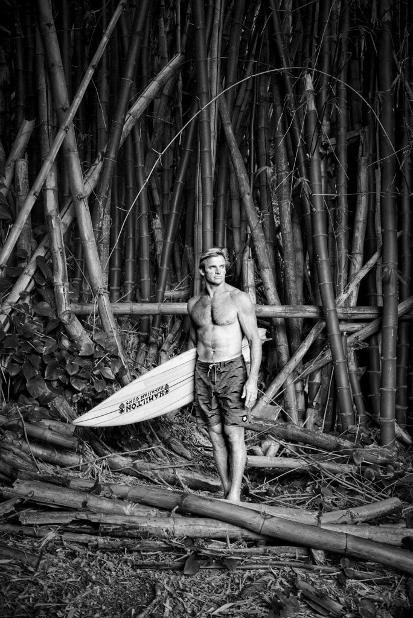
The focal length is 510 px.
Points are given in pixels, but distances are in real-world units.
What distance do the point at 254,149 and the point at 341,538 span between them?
2906 mm

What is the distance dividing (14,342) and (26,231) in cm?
91

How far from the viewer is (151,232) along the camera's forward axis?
13.5 feet

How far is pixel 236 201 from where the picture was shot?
3.95 metres

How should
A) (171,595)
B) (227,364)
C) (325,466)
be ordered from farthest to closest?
1. (325,466)
2. (227,364)
3. (171,595)

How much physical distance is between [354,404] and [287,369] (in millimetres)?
593

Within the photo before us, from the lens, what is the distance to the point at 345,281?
386 centimetres

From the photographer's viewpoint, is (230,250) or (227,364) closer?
(227,364)

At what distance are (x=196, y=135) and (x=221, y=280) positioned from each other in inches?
69.1

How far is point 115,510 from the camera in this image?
8.27 ft

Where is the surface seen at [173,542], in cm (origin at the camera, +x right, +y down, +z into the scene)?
(-16, 111, 239)

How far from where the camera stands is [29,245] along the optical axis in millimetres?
3762

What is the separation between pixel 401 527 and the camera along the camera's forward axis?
2.60m

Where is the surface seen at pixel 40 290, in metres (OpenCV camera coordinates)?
(-1.16, -0.13, 3.54)

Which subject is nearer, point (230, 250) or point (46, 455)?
point (46, 455)

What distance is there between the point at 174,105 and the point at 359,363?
257cm

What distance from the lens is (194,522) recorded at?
2479 mm

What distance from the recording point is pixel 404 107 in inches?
150

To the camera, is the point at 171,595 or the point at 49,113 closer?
the point at 171,595

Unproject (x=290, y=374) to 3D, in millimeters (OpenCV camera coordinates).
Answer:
(628, 489, 3781)

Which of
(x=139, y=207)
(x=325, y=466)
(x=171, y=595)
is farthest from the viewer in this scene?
(x=139, y=207)

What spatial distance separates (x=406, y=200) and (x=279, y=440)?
199 centimetres

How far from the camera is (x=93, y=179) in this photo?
3.66m
